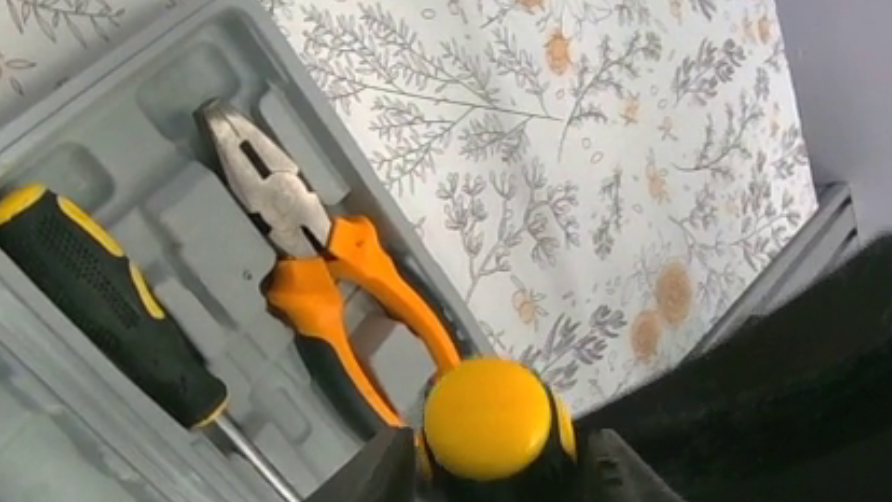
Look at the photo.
How far is the orange-handled pliers at <328, 270> from where the fingertips are?
=> 6.9 inches
